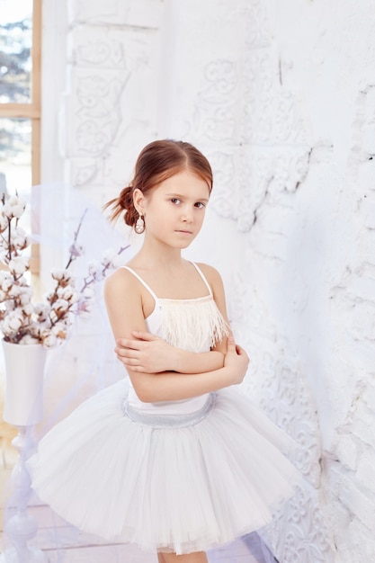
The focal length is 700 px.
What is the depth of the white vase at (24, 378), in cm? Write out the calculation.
Opposite edges: (25, 344), (25, 426)
Real span ≈ 22.0 cm
Span in the image = 426 − 344 = 82 px
Depth = focal length × real span ÷ span in the image = 700 × 22.0 ÷ 82 = 187.8 cm
